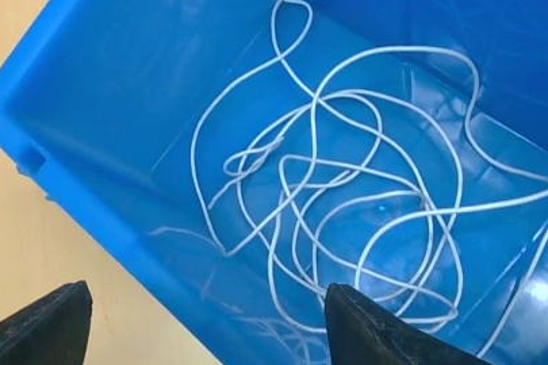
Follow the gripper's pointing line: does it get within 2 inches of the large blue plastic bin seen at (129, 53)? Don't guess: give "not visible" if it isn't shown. Yes.
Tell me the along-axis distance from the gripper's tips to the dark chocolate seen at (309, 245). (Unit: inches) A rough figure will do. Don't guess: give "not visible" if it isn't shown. not visible
